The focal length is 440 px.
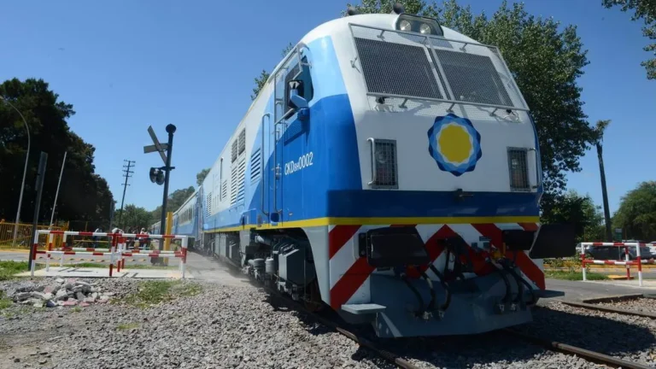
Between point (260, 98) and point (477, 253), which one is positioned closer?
point (477, 253)

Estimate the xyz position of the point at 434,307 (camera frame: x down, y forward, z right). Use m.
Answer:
(1.16, 4.21, 1.01)

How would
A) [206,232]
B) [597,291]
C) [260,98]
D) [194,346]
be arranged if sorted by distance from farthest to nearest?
[206,232] → [597,291] → [260,98] → [194,346]

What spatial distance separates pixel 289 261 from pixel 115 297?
16.4 ft

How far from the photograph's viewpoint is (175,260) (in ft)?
65.0

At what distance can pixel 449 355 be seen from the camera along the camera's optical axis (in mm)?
4426

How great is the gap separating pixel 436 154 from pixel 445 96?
748mm

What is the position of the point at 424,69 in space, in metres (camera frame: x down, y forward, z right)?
(-1.36, 5.23, 1.14)

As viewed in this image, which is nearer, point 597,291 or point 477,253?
point 477,253

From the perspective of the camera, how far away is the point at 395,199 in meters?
4.50

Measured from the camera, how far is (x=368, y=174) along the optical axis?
436cm

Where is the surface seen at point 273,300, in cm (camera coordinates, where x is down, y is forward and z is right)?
(199, 760, -93)

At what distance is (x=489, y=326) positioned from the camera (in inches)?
173

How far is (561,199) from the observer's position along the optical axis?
86.7ft

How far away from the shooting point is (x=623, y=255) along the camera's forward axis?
23969 mm

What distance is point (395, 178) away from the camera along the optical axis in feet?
14.8

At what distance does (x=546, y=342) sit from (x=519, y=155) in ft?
6.79

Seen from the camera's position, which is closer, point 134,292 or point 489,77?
point 489,77

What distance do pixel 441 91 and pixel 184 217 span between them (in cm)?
2265

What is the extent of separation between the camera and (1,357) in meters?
4.80

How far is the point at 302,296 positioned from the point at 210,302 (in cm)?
262

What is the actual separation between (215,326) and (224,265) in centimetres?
1028

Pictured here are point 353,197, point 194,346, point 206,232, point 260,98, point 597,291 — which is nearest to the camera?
point 353,197
